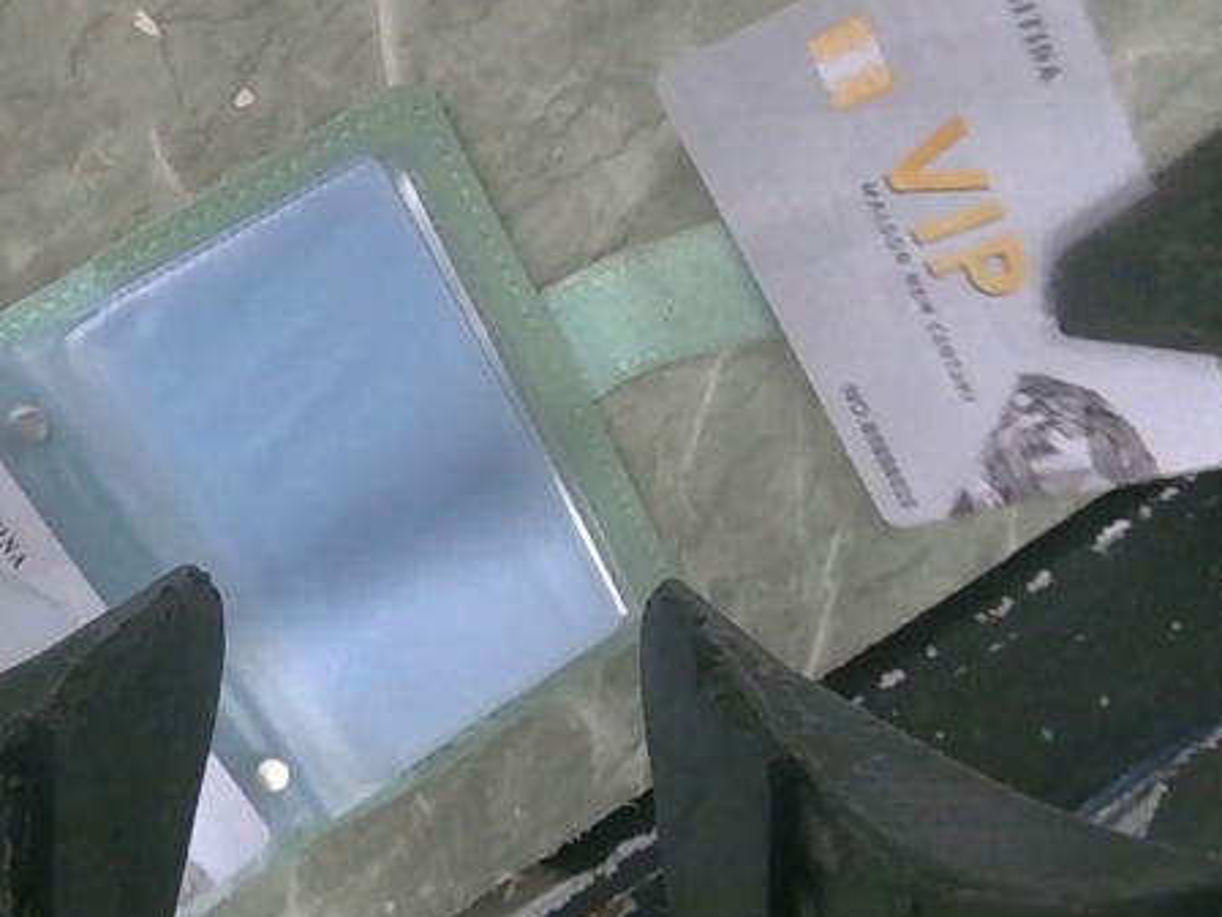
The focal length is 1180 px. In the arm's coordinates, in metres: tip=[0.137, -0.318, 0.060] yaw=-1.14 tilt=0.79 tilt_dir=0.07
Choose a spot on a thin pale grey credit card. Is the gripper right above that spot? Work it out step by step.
Thin pale grey credit card: pixel (899, 123)
Where the gripper would land: (349, 526)
Offset right in the picture ≈ 0.064 m
Offset up in the picture ≈ 0.061 m
Picture right, in the arm's axes = (cos(yaw), sin(yaw)) = (cos(-1.14), sin(-1.14)) = (0.418, -0.909)
Picture up, in the arm's axes = (-sin(yaw), cos(yaw)) = (0.909, 0.418)
Move = offset right × picture right + offset up × picture up = 0.064 × (0.418, -0.909) + 0.061 × (0.909, 0.418) = (0.082, -0.033) m
Target = tip + move = (0.137, -0.318) + (0.082, -0.033) = (0.219, -0.351) m
Length of the move = √(0.082² + (-0.033)²) = 0.088 m
Lined up (within 0.02 m)? 0.088 ≥ 0.02, so no
